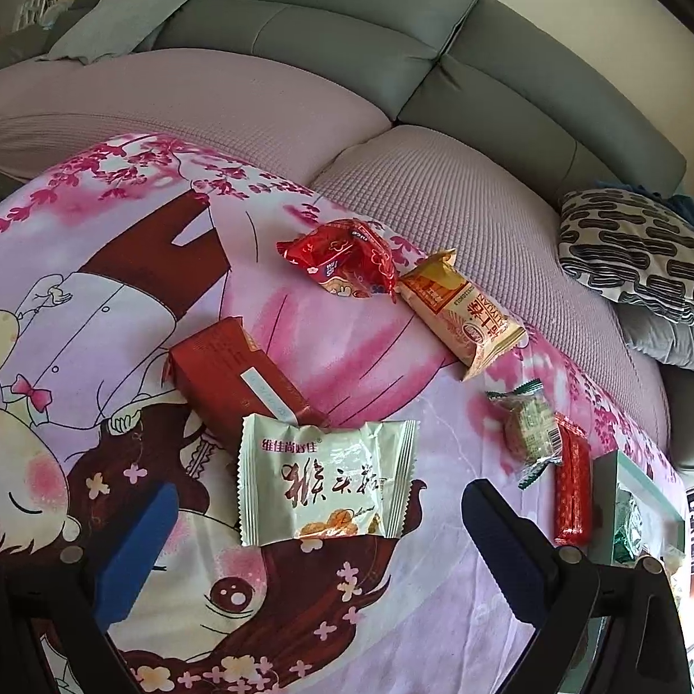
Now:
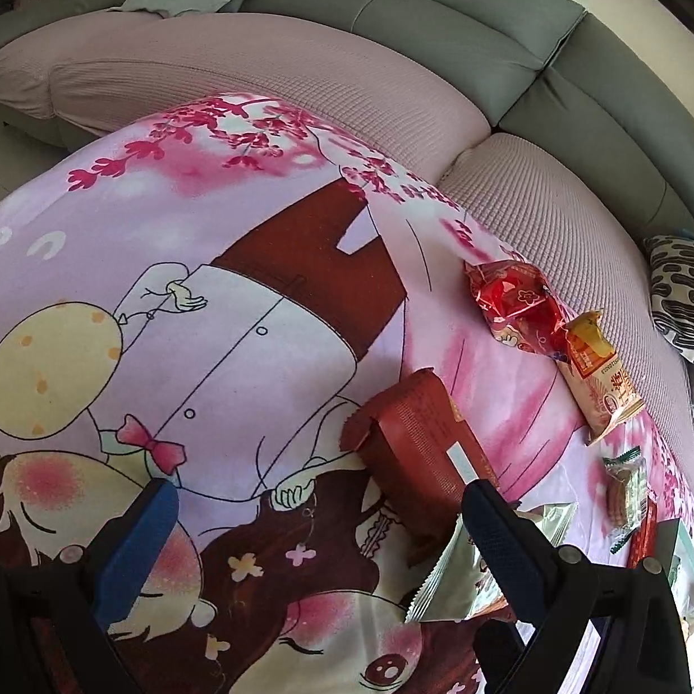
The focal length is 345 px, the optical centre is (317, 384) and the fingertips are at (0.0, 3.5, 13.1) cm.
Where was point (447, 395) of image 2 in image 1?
[242, 331]
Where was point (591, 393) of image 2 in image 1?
[448, 326]
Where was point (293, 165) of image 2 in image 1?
[152, 188]
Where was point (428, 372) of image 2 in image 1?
[231, 318]
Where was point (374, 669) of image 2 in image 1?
[218, 592]
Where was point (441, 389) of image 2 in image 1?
[234, 327]
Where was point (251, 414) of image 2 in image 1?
[95, 366]
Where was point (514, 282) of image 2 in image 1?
[327, 236]
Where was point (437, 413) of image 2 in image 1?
[230, 345]
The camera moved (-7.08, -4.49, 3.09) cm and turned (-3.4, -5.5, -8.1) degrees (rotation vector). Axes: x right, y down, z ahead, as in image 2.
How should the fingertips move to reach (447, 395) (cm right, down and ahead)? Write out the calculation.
Same point in image 1: (242, 331)
Lens distortion: small
Without the rotation = (242, 331) rotated by (3.4, 5.5, 8.1) degrees = (285, 303)
Shift in x = 285 − 447 = -162 px
Pixels from centre = 285 − 317 = -32 px
Depth = (focal length × move right − pixels from centre × move ahead) ÷ shift = (345 × (-7.08) − (-32) × 3.09) ÷ (-162) = (-2442.6 − (-98.88)) ÷ (-162) = -2343.72 ÷ (-162) = 14.5 cm
Right of the camera ≈ 5.7 cm
Down from the camera ≈ 0.5 cm
From the fingertips = (right, down, depth) − fingertips = (5.7, 0.5, 14.5) − (0.0, 3.5, 13.1) = (5.7, -3.0, 1.4) cm
Is that point where the fingertips would close? no
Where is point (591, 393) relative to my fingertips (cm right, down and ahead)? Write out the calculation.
Same point in image 1: (448, 326)
Lens distortion: too large to triangulate
Depth by eye ≈ 18.4 cm
Right of the camera ≈ 19.0 cm
Down from the camera ≈ 0.6 cm
From the fingertips = (right, down, depth) − fingertips = (19.0, 0.6, 18.4) − (0.0, 3.5, 13.1) = (19.0, -2.9, 5.3) cm
Is that point where the fingertips would close? no
